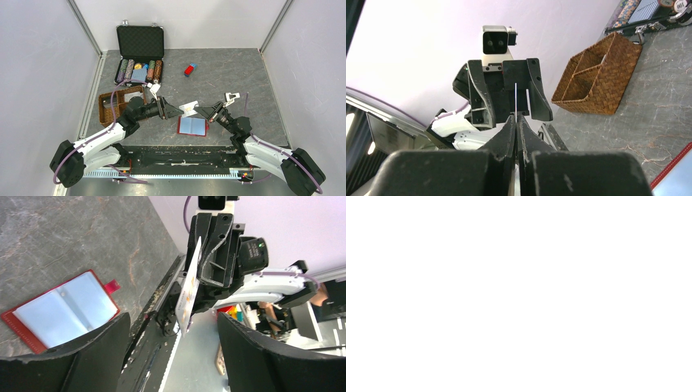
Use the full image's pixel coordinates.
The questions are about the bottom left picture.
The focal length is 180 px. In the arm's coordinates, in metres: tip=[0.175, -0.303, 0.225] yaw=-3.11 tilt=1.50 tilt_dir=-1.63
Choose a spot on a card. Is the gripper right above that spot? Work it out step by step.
Card: at (189, 285)
Where the gripper would land: (55, 355)
Error right in the image ≈ 0.010 m
Error up in the image ≈ 0.033 m
Image right, in the arm's axes = (cos(yaw), sin(yaw)) = (cos(-3.11), sin(-3.11)) = (-1.000, -0.032)
Image up, in the arm's axes = (-sin(yaw), cos(yaw)) = (0.032, -1.000)
Move = error right × image right + error up × image up = 0.010 × (-1.000, -0.032) + 0.033 × (0.032, -1.000) = (-0.009, -0.033) m
Goal = tip + move = (0.175, -0.303) + (-0.009, -0.033) = (0.166, -0.336) m
Distance to move = √((-0.009)² + (-0.033)²) = 0.034 m
Lined up (within 0.02 m)? 0.034 ≥ 0.02, so no
